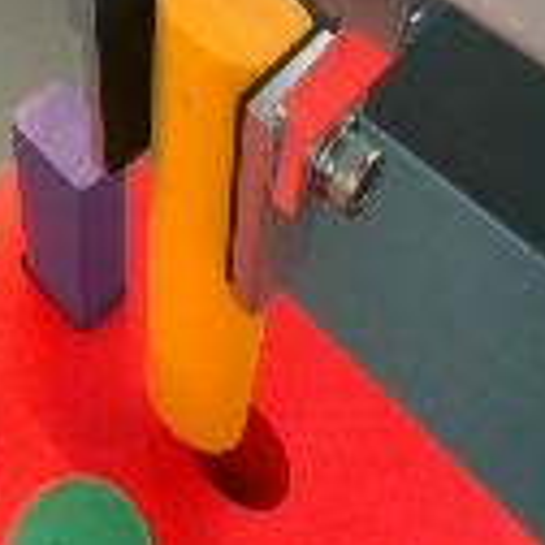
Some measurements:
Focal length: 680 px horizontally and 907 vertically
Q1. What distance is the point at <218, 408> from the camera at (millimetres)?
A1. 184

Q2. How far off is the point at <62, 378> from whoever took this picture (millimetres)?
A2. 214

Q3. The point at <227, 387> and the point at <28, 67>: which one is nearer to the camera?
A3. point at <227, 387>

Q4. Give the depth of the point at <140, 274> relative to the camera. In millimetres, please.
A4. 240

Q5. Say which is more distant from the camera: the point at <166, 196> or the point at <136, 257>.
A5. point at <136, 257>

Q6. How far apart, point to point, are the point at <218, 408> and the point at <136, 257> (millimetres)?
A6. 77

